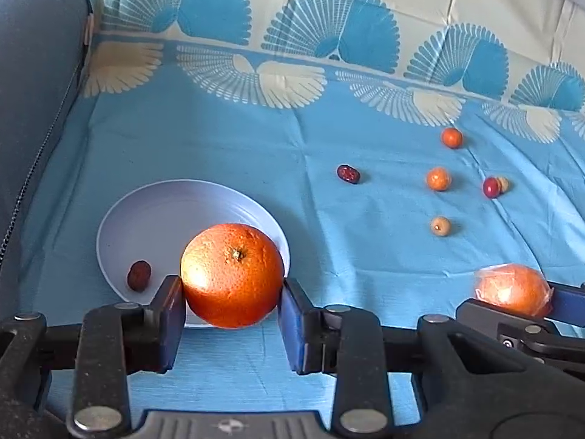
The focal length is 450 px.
**The bare orange @ (232,269) width? In m, please. Return JSON.**
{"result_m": 0.033}

**Is the bare orange @ (232,269) or the white plate the nearer one? Return JSON.**
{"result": "bare orange"}

**So how far is the white plate @ (150,226) from the bare orange @ (232,269)? In m, please. Return JSON.**
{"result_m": 0.367}

